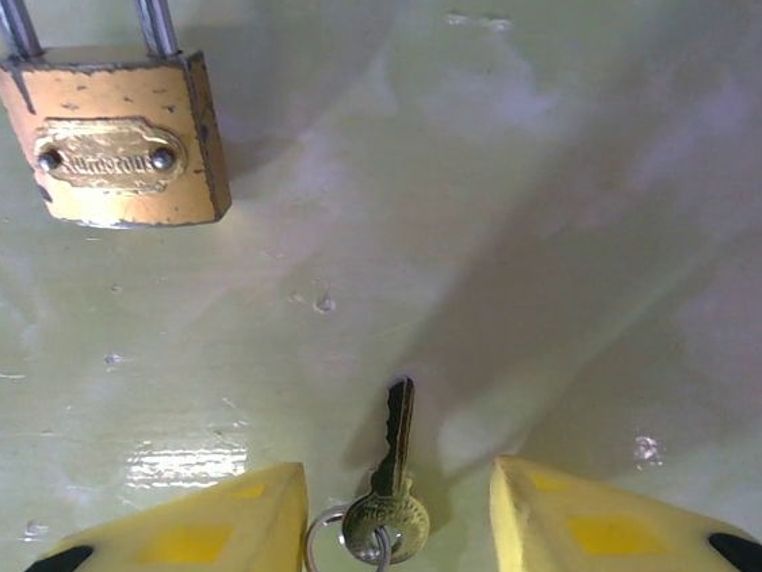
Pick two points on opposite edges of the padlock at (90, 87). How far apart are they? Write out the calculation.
Actual size ≈ 3.1 cm
Edge pixels: (3, 105), (205, 65)
Size in pixels = √((205 - 3)² + (105 - 65)²) = 206 px
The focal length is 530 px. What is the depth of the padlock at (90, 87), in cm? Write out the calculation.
Depth = focal length · actual size / size in pixels = 530 · 3.1 / 206 = 8.0 cm
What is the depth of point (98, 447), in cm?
10.1
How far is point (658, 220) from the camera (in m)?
0.088
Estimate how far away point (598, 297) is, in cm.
9.0
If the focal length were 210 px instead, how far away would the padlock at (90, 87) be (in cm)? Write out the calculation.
Depth = focal length · actual size / size in pixels = 210 · 3.1 / 206 = 3.2 cm
